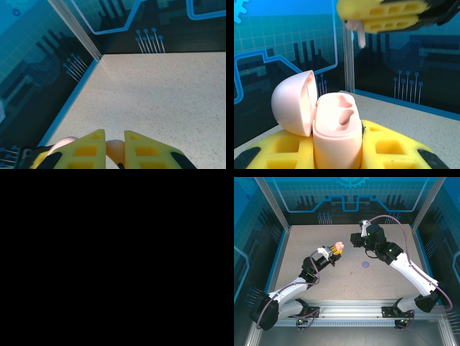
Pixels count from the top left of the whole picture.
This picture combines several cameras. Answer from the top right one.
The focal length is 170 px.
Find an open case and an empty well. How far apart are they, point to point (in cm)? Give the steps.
Open case: pixel (336, 127), depth ~ 6.8 cm
Empty well: pixel (345, 115), depth ~ 7.5 cm
Difference in the image plane ~ 0.5 cm
Depth difference = 7.5 - 6.8 = 0.7 cm
Total distance = sqrt(difference in the image plane**2 + depth difference**2) = sqrt(0.5**2 + 0.7**2) = 0.9 cm
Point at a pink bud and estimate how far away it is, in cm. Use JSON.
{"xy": [360, 33], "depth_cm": 14.2}
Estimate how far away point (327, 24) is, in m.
0.789
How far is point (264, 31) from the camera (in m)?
0.570
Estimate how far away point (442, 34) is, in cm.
61.9
